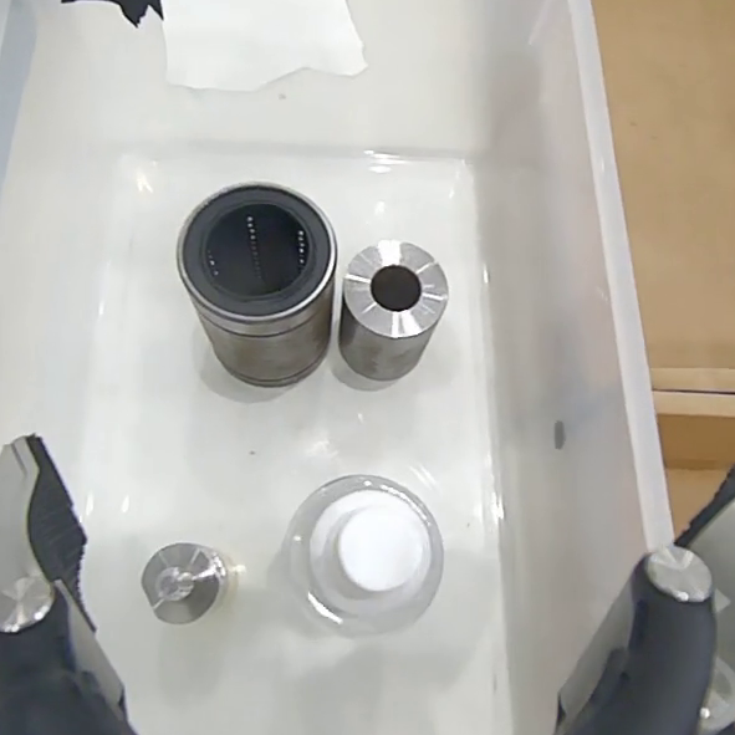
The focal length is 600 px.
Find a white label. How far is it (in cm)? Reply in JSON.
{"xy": [255, 27], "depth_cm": 22.3}
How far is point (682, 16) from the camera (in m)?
0.327
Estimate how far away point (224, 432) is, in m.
0.248
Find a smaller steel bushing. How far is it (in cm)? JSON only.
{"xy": [394, 310], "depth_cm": 22.4}
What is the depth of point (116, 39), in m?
0.225
